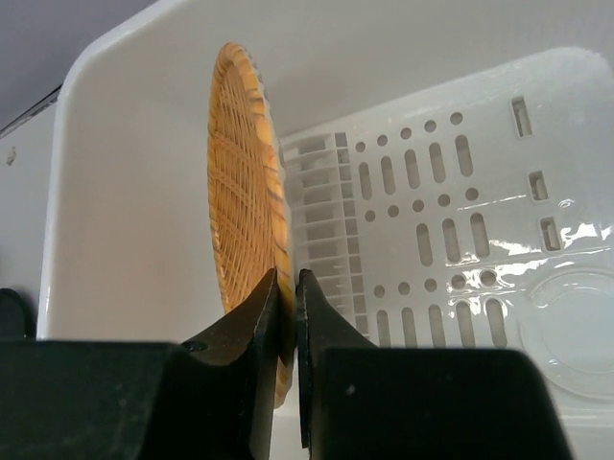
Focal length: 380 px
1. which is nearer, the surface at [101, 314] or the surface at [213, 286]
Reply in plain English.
Between the surface at [101, 314] and the surface at [213, 286], the one that comes first in depth is the surface at [101, 314].
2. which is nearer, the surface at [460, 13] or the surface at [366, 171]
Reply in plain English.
Between the surface at [460, 13] and the surface at [366, 171], the one that comes first in depth is the surface at [460, 13].
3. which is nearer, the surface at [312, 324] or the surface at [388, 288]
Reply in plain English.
Between the surface at [312, 324] and the surface at [388, 288], the one that comes first in depth is the surface at [312, 324].
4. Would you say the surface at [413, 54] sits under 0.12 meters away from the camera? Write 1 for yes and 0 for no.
0
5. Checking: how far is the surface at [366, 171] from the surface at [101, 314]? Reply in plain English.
The surface at [366, 171] and the surface at [101, 314] are 0.216 meters apart.
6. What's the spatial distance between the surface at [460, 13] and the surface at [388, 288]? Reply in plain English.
The vector from the surface at [460, 13] to the surface at [388, 288] has a length of 0.183 meters.
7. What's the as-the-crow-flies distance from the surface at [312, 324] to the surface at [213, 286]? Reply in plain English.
The distance from the surface at [312, 324] to the surface at [213, 286] is 0.263 meters.
